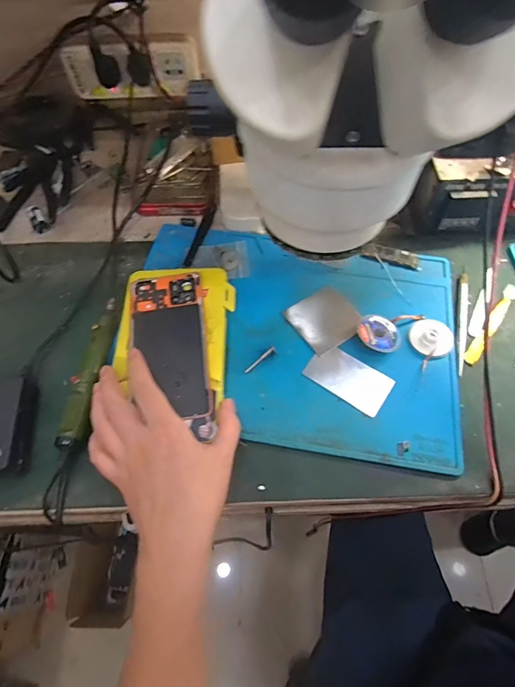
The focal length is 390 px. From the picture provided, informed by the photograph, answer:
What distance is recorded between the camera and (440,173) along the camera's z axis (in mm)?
406

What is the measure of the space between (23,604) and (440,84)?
1117mm

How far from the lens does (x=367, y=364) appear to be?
395 millimetres

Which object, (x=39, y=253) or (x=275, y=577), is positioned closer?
(x=39, y=253)

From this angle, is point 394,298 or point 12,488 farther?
point 394,298

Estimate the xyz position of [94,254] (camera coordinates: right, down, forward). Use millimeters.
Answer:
(-193, -106, 463)

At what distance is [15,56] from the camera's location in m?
0.590

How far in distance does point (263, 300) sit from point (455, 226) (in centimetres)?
23.3

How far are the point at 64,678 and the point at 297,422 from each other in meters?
0.979

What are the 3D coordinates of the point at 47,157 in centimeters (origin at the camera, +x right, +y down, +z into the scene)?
(-29.3, -25.9, 54.6)

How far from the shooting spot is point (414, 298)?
0.429 meters

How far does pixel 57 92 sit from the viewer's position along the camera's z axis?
1.841ft

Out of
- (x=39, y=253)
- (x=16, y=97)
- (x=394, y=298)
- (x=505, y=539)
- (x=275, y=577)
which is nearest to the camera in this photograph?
(x=394, y=298)

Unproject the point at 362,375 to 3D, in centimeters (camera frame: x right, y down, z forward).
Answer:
(10.4, 3.2, 39.0)

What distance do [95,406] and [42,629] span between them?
90.0 centimetres

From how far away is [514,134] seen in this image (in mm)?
315

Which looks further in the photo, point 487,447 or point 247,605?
point 247,605

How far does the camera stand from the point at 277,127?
5.90 inches

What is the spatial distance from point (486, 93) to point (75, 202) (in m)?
0.495

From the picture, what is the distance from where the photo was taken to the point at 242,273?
0.449 metres

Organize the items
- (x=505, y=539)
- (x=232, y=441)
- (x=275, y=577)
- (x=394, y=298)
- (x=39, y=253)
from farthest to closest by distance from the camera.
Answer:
(x=275, y=577) > (x=505, y=539) > (x=39, y=253) > (x=394, y=298) > (x=232, y=441)

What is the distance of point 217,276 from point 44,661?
1.012 meters

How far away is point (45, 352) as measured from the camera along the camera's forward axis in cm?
40.0
